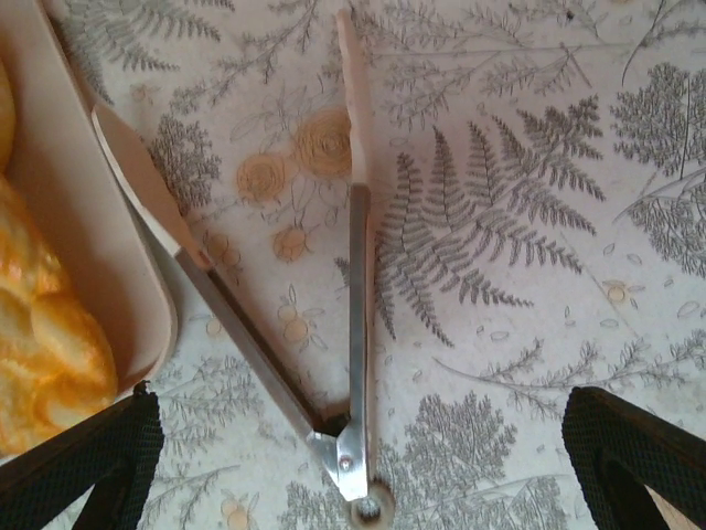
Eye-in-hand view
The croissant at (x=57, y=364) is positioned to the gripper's left.
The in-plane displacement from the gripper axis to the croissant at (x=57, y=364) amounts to 13.2 centimeters left and 5.0 centimeters down.
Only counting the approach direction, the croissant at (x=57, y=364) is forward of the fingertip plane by 7.6 centimeters.
